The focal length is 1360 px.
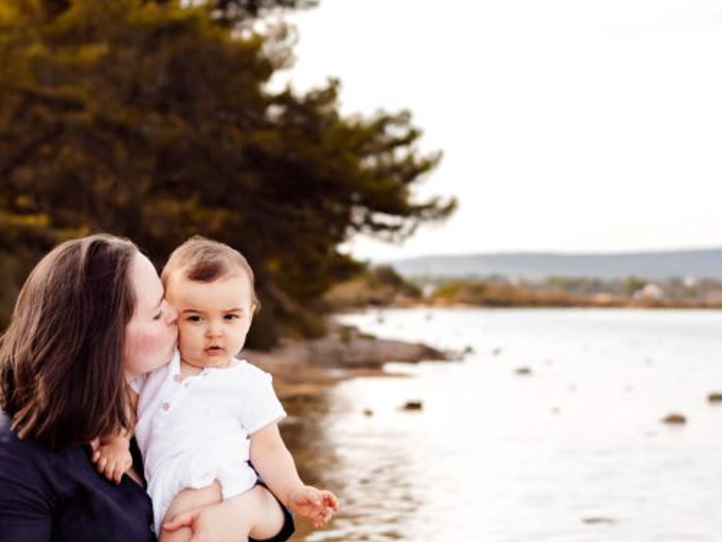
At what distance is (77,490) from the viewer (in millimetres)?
2308

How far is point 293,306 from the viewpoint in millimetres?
47169

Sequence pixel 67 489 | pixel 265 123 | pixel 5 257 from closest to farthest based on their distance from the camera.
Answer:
pixel 67 489 < pixel 5 257 < pixel 265 123

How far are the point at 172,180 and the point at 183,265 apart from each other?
32.2 metres

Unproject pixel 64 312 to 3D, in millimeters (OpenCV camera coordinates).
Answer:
(-511, 71, 2339)

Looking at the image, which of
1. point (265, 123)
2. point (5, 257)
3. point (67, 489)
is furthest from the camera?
point (265, 123)

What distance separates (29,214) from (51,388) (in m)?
30.3

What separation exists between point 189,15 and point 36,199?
5.67m

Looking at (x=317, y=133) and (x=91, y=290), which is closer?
(x=91, y=290)

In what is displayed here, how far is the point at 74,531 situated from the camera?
7.56 feet

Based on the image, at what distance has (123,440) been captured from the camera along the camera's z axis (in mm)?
2392

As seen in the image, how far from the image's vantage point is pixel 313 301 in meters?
53.6

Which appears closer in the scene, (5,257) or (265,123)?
(5,257)

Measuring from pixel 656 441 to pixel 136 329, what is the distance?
20727 millimetres

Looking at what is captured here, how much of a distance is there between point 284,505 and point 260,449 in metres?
0.13

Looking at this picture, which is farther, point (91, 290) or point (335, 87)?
point (335, 87)

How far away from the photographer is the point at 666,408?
29.1m

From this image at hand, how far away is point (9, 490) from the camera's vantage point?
7.34 ft

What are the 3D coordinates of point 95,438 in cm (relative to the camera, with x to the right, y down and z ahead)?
(-46, 29, 234)

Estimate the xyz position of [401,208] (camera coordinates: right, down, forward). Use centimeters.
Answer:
(112, -174, 3797)

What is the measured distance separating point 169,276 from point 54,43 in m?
30.2

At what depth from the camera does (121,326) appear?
238 cm

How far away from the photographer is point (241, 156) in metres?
34.4
